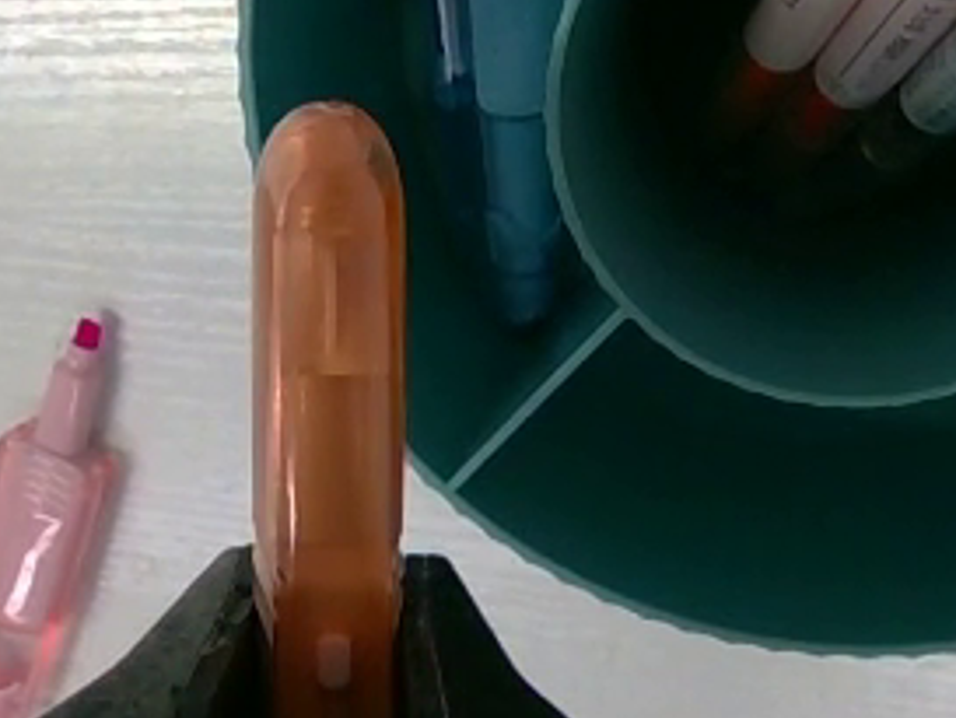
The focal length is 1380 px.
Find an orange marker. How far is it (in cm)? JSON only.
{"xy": [330, 197], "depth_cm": 11.5}
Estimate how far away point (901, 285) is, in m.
0.169
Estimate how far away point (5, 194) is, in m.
0.296
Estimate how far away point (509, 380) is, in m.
0.213
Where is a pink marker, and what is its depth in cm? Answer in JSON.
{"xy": [50, 460], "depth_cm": 30.6}
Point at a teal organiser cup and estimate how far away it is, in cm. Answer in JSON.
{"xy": [733, 425], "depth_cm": 23.7}
